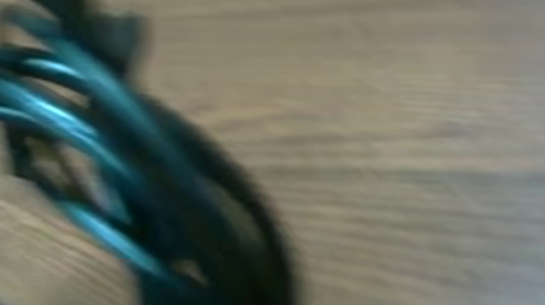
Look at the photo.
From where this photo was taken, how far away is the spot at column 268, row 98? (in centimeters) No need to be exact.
approximately 42 cm
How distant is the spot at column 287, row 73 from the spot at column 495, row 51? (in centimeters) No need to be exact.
approximately 13 cm
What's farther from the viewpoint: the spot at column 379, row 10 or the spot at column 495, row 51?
the spot at column 379, row 10
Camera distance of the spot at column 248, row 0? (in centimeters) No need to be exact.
approximately 49 cm
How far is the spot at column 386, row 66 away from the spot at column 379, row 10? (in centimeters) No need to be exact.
approximately 5 cm
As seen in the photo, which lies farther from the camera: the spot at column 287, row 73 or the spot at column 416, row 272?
the spot at column 287, row 73
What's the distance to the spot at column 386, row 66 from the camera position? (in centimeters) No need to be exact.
approximately 39 cm
